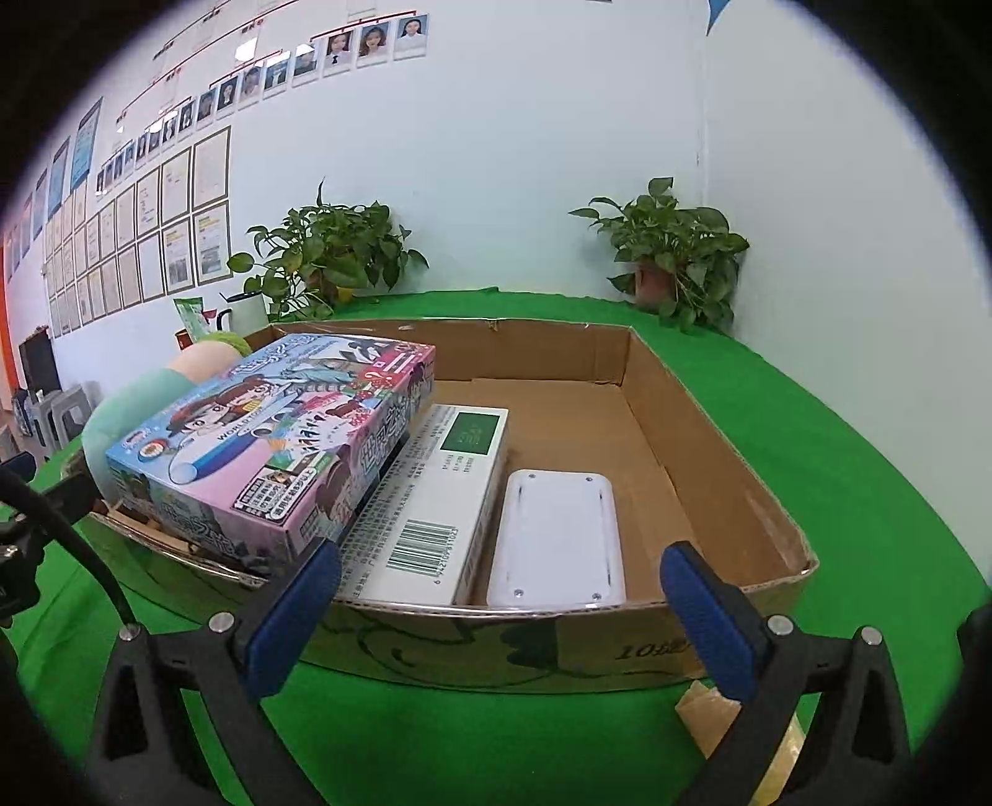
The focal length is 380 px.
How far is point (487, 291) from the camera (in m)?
1.07
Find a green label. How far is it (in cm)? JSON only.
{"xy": [469, 434], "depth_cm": 24.6}
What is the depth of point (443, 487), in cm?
20.0
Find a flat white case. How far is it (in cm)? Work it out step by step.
Pixel: (558, 540)
Edges: (495, 539), (620, 542)
Size in pixels = sqrt((620 - 495)^2 + (542 - 539)^2) = 125 px
Physical size ≈ 6.0 cm
Depth = focal length * physical size / size in pixels = 380 * 6.0 / 125 = 18.2 cm
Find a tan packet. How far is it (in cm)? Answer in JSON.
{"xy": [704, 713], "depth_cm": 10.0}
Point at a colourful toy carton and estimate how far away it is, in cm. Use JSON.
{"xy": [279, 434], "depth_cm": 13.6}
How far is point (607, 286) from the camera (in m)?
1.03
